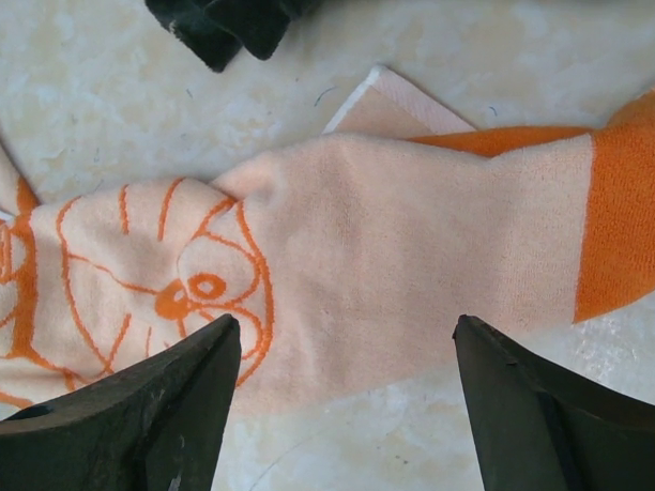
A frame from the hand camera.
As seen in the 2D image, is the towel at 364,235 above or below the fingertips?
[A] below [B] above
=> [B] above
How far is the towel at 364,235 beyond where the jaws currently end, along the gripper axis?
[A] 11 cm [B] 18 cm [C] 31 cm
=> [A] 11 cm
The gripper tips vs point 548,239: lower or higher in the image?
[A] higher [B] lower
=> [B] lower
